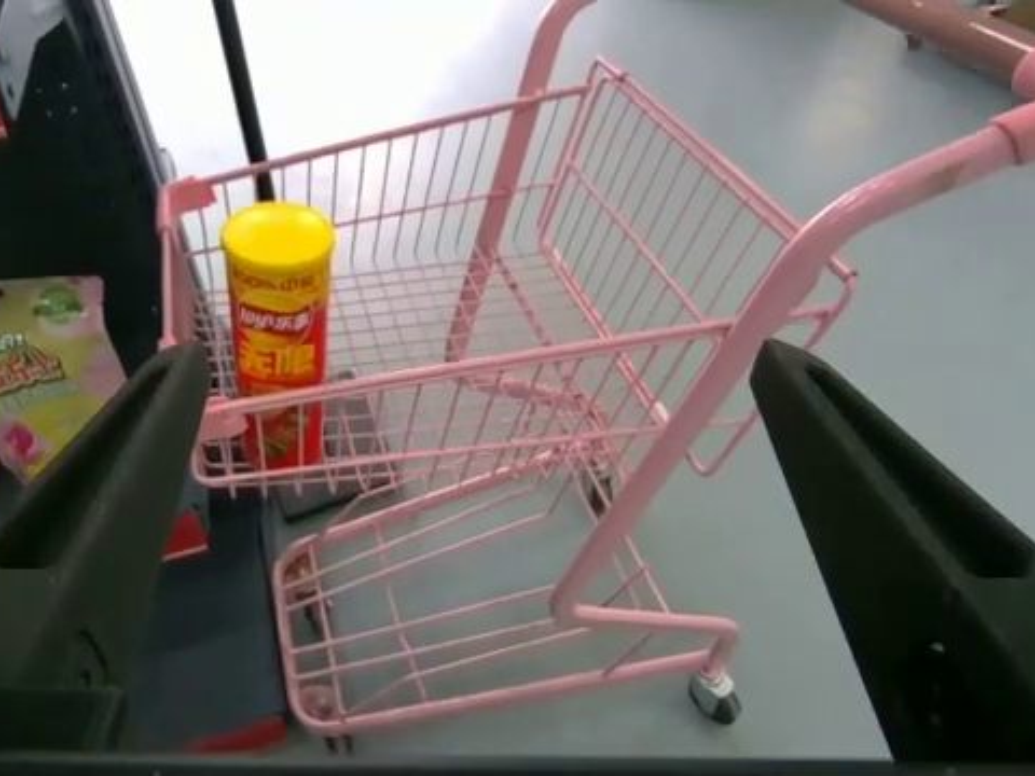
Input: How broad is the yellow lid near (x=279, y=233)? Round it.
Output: ~7 cm
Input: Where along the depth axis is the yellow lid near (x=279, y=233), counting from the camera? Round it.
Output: ~43 cm
